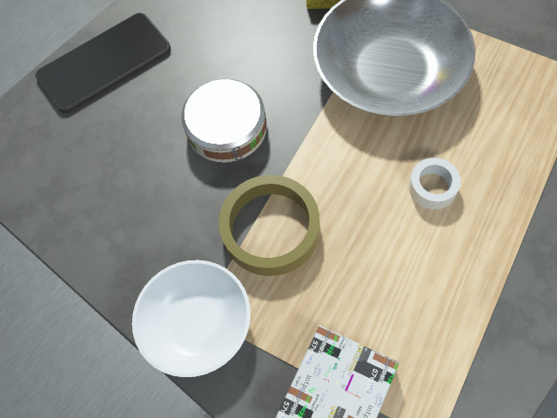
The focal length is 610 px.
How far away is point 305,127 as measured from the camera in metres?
0.643

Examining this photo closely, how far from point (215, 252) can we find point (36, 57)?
119.3 cm

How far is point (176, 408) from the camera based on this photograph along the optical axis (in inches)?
46.69

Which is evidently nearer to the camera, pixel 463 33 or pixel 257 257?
pixel 257 257

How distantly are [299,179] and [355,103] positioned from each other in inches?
3.82

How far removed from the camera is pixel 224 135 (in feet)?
1.983

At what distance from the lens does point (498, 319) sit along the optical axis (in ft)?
1.794

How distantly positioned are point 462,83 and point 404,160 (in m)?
0.097

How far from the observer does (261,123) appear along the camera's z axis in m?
0.612

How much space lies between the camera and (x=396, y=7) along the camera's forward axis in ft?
2.214

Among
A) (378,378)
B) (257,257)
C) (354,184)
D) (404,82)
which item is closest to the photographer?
(378,378)

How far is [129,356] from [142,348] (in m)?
0.749

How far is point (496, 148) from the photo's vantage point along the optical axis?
61.7 cm

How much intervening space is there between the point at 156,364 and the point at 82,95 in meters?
0.314

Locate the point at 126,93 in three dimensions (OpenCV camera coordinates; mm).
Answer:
(-167, -127, 676)

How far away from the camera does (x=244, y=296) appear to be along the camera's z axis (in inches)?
21.32

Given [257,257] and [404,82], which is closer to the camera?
[257,257]

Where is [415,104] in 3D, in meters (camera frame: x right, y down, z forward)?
(0.143, -0.110, 0.631)

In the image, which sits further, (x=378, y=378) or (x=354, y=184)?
(x=354, y=184)

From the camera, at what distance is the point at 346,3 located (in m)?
0.665

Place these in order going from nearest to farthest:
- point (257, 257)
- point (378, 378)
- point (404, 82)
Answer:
1. point (378, 378)
2. point (257, 257)
3. point (404, 82)

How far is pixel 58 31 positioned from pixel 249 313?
1.308 metres

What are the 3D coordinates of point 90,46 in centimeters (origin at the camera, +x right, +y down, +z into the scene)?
(-21.3, -18.3, 69.5)
